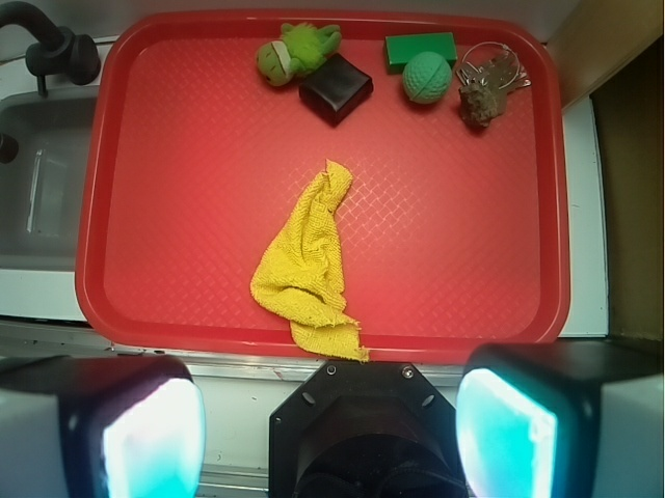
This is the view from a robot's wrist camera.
The camera is separated from the yellow cloth located at (307, 265) by 0.277 meters.
The distance from the camera to point (513, 120) is 0.300 meters.
The estimated depth of point (244, 387) from the camera is 0.289 meters.
The real-world distance between the yellow cloth located at (307, 265) and point (590, 134) is approximately 0.295 meters.
distance from point (306, 233) to point (244, 387) is roughly 0.140 meters
Point (590, 134) appears at a camera distance of 0.302 meters.
The range from the camera to point (174, 36) is 0.309 meters.
